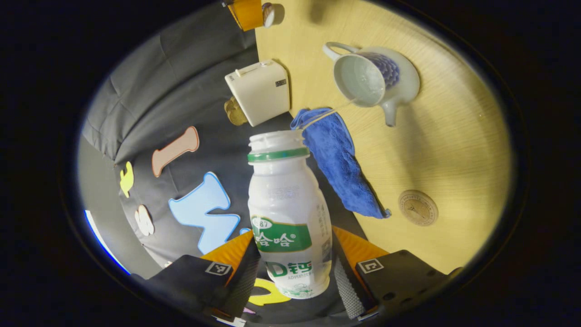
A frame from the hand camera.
### What depth would a depth sensor at the camera report for point (270, 152)?
1: 5.3 centimetres 2: 8.2 centimetres 3: 3.4 centimetres
2

### For my depth test, please say which of point (261, 71) and point (385, 235) is the farther object.
1: point (385, 235) 2: point (261, 71)
1

### Estimate the depth separation of point (367, 166) relative to point (410, 140).
1: 3.8 centimetres 2: 13.6 centimetres 3: 2.0 centimetres 4: 7.2 centimetres
2

### How far does the camera sit from point (406, 220)?
1: 23.4 centimetres 2: 35.0 centimetres
1

### what depth is point (280, 106) at
1: 73.8 centimetres 2: 138.4 centimetres 3: 21.0 centimetres 4: 39.4 centimetres
4

